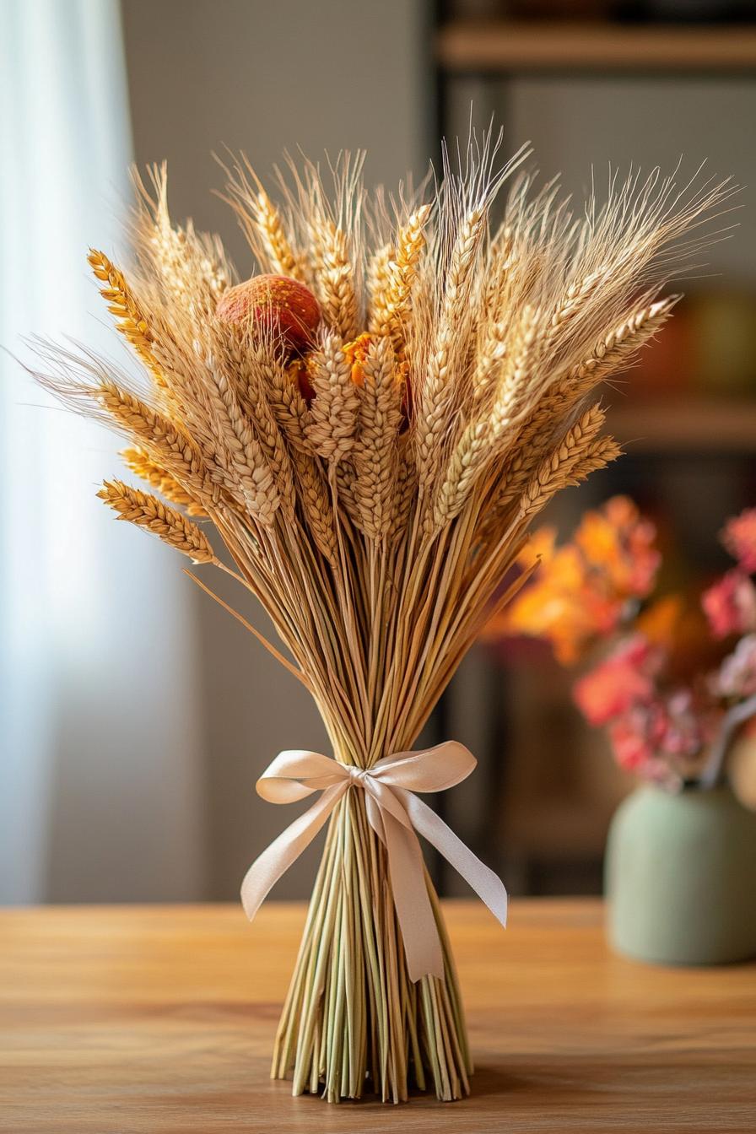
Input: What does the wheat bundle located at [372, 487] measure across in inches? Roughly is fine. Return JSON.
Output: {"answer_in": 10}
Input: What does the bundled stems located at [366, 986] measure across in inches? Roughly is fine. Return JSON.
Output: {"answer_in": 3}
Input: real length of the wheat bundle located at [372, 487] in inches? Roughly is fine. Return JSON.
Output: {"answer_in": 15}
Input: I need the actual distance from the bundled stems located at [366, 986] to the wheat bundle located at [372, 487], not the on-screen one. Give it in inches. Roughly is fine. Return JSON.
Output: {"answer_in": 8}
Input: Determine whether the ribbon tail located at [413, 900] is narrower than 1 inch. Return JSON.
Output: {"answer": true}
Input: How long does the wheat ear located at [378, 440] measure from end to end in inches? Roughly is fine. Return JSON.
Output: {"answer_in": 3}
